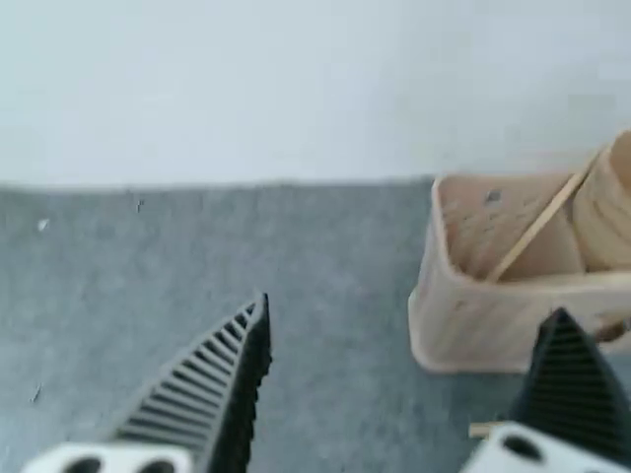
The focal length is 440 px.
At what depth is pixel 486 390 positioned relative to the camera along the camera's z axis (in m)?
0.321

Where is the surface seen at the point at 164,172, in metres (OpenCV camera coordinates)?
(-0.160, -0.071, 0.474)

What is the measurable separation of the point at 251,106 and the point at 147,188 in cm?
13.1

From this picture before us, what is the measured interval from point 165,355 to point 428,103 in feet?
0.994

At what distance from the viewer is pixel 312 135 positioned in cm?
42.7

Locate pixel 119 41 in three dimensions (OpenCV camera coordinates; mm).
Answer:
(-157, -160, 361)

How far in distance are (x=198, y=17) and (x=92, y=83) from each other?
0.444 feet

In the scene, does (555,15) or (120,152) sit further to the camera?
(120,152)

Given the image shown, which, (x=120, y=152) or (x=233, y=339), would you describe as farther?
(x=120, y=152)

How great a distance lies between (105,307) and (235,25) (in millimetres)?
253

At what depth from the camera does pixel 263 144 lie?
44.6 cm

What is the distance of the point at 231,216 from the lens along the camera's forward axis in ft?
1.347

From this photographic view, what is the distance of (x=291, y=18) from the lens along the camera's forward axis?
32.8 cm

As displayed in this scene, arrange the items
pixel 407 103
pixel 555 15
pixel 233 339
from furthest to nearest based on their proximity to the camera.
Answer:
pixel 407 103
pixel 555 15
pixel 233 339

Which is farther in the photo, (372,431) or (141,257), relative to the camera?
(141,257)

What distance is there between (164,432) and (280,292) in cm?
29.1

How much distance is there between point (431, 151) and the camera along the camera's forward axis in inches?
16.91

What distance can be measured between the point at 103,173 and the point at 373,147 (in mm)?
292

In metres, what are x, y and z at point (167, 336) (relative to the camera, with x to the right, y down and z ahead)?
(-0.120, 0.078, 0.363)

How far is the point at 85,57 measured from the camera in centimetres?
37.9

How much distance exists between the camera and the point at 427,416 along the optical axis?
31.7cm

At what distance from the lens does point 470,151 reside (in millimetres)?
428

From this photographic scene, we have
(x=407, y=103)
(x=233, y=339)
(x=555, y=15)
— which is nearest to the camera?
(x=233, y=339)
